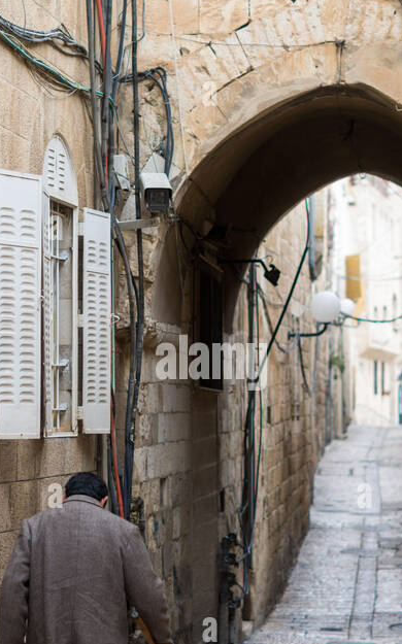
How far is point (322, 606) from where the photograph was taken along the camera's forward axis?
15.2 meters

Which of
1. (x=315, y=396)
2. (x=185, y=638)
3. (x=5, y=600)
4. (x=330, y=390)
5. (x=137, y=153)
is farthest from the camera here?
(x=330, y=390)

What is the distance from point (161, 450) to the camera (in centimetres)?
887

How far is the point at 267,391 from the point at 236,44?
6.98 m

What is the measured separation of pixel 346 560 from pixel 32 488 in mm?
12087

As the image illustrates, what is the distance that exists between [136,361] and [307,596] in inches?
344

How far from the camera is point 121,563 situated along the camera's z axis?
482cm

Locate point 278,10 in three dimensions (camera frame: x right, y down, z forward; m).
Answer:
(0.46, -1.85, 8.35)

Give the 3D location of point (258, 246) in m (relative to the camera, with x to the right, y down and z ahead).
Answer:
(0.50, -0.66, 12.19)

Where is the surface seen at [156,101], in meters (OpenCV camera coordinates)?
(-0.27, -1.31, 8.36)

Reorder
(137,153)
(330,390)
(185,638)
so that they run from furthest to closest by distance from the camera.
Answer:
(330,390) > (185,638) > (137,153)

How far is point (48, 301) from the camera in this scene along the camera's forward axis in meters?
6.64

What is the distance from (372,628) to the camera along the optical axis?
1347cm

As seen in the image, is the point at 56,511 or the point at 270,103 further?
the point at 270,103

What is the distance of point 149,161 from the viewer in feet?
26.9

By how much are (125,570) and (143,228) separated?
142 inches

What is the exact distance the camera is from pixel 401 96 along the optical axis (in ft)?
27.0

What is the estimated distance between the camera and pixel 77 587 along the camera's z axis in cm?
474

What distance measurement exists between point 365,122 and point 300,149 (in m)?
0.84

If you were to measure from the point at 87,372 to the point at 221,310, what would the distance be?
3850mm

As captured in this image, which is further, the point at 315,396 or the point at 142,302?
the point at 315,396

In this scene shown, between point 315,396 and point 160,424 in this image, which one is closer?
point 160,424

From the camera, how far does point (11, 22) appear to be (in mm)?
6305
